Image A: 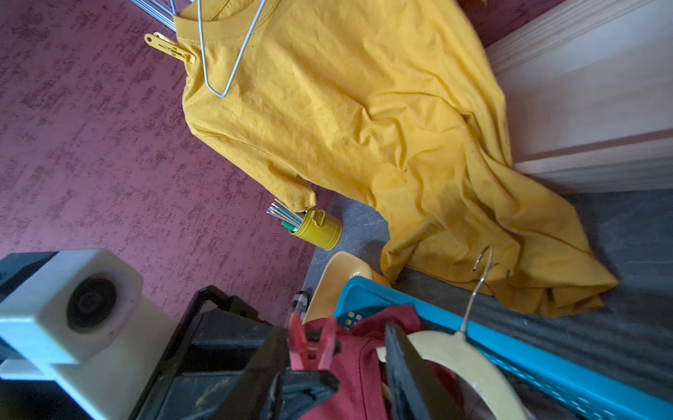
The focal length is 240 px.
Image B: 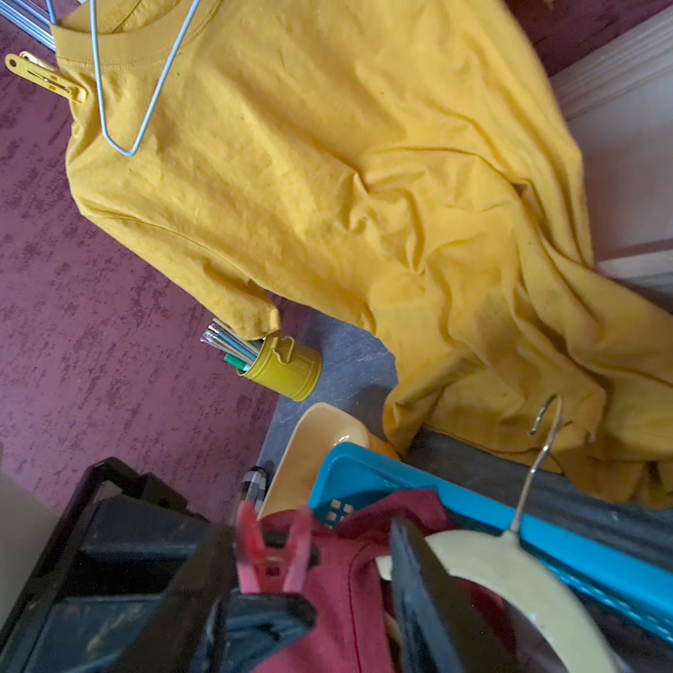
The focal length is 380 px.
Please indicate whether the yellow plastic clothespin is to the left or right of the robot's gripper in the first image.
left
